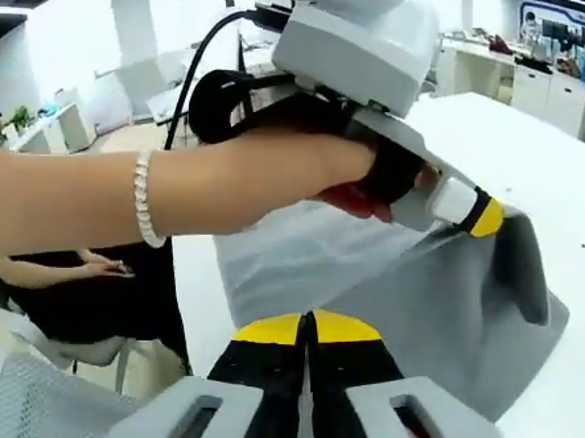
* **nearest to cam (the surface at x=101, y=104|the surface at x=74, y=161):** the surface at x=74, y=161
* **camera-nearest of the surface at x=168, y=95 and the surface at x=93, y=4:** the surface at x=168, y=95
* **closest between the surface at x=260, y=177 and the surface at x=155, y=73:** the surface at x=260, y=177
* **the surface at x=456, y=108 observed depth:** 766mm
